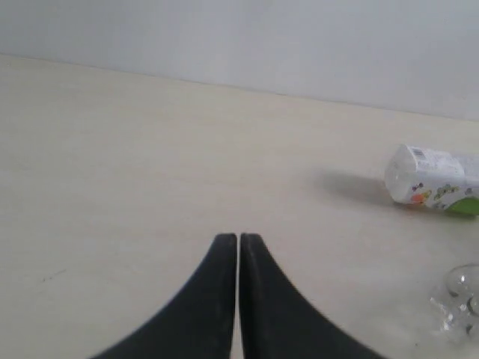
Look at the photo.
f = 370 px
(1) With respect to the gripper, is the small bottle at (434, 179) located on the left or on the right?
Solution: Right
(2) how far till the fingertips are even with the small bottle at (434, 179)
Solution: About 11.7 inches
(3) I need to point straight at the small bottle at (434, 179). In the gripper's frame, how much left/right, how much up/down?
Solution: 8.9 inches right, 3.8 inches down
